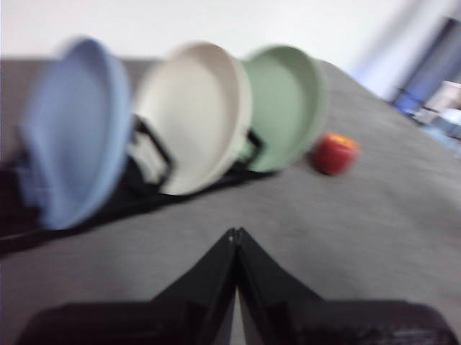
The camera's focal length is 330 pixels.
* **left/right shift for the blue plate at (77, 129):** Left by 15.8 cm.
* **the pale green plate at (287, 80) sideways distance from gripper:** Right by 8.0 cm.
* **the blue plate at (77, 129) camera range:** 32.8 cm.
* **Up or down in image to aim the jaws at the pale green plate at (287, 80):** Up.
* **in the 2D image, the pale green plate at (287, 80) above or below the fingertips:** Above.
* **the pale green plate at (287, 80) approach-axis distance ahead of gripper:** 41.5 cm.
